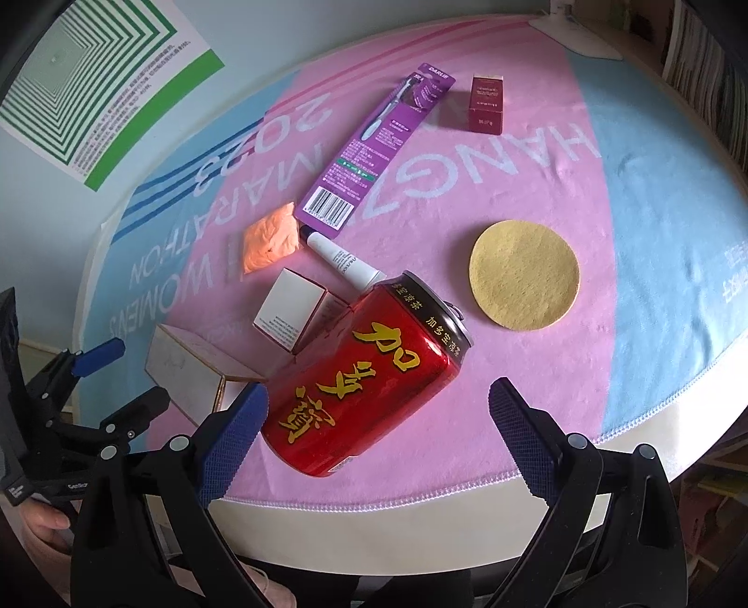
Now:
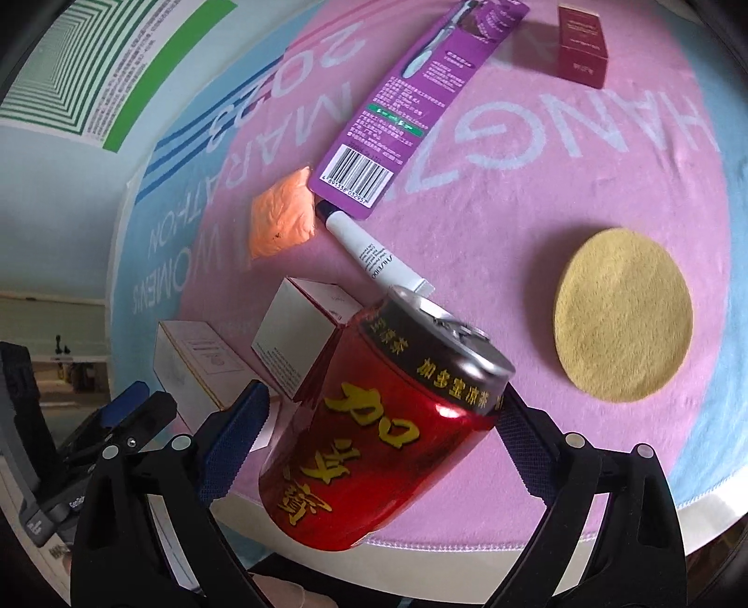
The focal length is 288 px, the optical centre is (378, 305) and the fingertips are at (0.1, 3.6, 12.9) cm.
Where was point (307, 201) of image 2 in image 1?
[293, 225]
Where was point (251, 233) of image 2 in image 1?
[245, 252]
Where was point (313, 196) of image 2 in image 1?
[297, 222]
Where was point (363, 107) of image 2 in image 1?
[333, 160]
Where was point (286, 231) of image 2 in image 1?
[277, 246]
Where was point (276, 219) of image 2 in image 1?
[269, 238]
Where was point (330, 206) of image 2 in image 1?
[310, 229]
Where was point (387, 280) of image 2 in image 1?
[353, 273]
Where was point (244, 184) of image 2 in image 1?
[233, 220]
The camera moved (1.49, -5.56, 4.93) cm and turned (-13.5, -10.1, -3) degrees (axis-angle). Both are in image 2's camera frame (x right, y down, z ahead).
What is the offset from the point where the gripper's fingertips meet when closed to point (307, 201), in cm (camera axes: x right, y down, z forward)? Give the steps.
In image 1: (293, 225)
Lens distortion: small
With the camera's turn undone = (293, 225) rotated by (13.5, 10.1, 3) degrees = (347, 146)
Shift in y = 146 - 201 = -55 px
Pixels from centre = 146 - 305 = -159 px
Depth = (focal length * move down - pixels from centre * move ahead) / shift = (288 * (-5.56) - (-159) * 4.93) / (-55) = (-1601.28 - (-783.87)) / (-55) = -817.41 / (-55) = 14.9 cm
Right of the camera: about -3.9 cm
Down from the camera: about -5.7 cm
Offset = (right, down, depth) - fingertips = (-3.9, -5.7, 14.9) - (0.1, 3.6, 12.9) = (-4.0, -9.3, 2.0) cm
If I closed now, would that point be between the fingertips? no
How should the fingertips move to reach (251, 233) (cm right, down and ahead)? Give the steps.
In image 1: (245, 252)
Lens distortion: small
With the camera's turn undone = (245, 252) rotated by (13.5, 10.1, 3) degrees = (300, 177)
Shift in y = 177 - 233 = -56 px
Pixels from centre = 177 - 305 = -128 px
Depth = (focal length * move down - pixels from centre * move ahead) / shift = (288 * (-5.56) - (-128) * 4.93) / (-56) = (-1601.28 - (-631.04)) / (-56) = -970.24 / (-56) = 17.3 cm
Right of the camera: about -8.4 cm
Down from the camera: about -4.7 cm
Offset = (right, down, depth) - fingertips = (-8.4, -4.7, 17.3) - (0.1, 3.6, 12.9) = (-8.5, -8.3, 4.4) cm
If I closed now, would that point be between the fingertips? no
